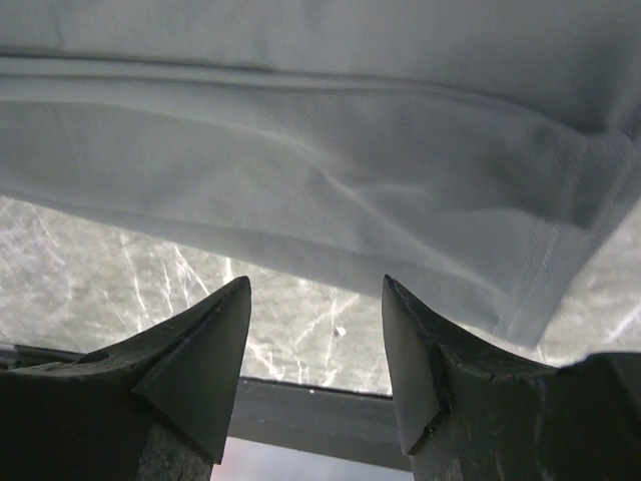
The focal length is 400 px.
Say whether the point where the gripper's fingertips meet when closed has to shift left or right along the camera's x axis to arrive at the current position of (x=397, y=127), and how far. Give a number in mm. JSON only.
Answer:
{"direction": "right", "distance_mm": 34}

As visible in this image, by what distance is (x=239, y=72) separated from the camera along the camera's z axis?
6.59 inches

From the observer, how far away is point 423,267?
205 millimetres

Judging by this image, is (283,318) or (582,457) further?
(283,318)

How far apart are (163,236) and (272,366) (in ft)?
0.452

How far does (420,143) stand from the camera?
0.164 m

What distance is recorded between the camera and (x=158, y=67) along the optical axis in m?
0.177

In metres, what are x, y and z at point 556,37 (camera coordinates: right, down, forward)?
(0.074, -0.066, 0.127)

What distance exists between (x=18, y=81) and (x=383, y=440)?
359 mm

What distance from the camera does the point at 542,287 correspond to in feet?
0.627

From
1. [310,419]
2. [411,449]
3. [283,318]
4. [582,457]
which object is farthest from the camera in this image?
[310,419]

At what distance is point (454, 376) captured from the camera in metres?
0.065

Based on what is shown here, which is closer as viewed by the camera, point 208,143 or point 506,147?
point 506,147

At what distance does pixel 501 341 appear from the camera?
223mm

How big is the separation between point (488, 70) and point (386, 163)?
54 millimetres

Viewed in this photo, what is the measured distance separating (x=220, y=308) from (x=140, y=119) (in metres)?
0.137

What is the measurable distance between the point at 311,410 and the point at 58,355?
12.75 inches

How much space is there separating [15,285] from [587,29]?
46.6 cm

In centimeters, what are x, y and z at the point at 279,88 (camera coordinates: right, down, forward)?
(-2.1, -6.4, 16.7)

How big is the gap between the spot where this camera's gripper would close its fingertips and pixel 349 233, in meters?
0.063

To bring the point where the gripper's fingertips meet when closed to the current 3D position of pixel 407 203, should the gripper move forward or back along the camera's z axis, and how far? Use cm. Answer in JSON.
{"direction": "forward", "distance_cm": 3.5}

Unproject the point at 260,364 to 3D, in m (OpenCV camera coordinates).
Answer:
(-0.056, 0.104, 0.324)

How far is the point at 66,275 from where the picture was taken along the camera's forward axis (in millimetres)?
328

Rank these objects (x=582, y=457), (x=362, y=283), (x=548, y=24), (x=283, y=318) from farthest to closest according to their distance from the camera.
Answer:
(x=283, y=318) > (x=362, y=283) > (x=548, y=24) > (x=582, y=457)

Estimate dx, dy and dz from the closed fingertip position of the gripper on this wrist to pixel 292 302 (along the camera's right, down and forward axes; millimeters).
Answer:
(-18, 23, 109)

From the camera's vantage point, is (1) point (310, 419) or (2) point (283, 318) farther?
(1) point (310, 419)

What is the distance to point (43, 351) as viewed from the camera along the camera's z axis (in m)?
0.465
